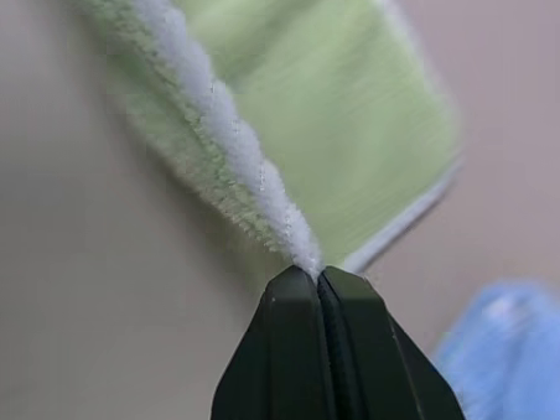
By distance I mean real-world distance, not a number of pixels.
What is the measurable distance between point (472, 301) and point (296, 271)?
0.154m

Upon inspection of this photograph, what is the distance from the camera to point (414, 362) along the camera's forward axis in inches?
2.71

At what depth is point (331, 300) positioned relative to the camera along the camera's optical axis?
7.9cm

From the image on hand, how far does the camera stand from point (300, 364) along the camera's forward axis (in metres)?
0.065

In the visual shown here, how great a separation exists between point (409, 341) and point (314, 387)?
18 millimetres

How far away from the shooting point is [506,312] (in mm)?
209

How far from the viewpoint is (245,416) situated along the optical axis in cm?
6.0

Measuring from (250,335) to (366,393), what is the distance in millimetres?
20

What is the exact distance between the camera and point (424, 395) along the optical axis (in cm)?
6.4

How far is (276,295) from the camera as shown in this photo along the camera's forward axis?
0.079m

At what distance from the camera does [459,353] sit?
8.03 inches

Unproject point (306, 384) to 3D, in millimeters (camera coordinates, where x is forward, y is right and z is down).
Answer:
(63, 3, 23)

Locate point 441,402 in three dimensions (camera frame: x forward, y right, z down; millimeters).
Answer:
(64, 21, 25)

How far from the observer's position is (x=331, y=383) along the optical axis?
0.219ft

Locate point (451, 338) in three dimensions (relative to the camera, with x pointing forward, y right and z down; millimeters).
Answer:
(209, 73, 55)

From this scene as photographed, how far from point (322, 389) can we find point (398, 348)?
0.51 inches
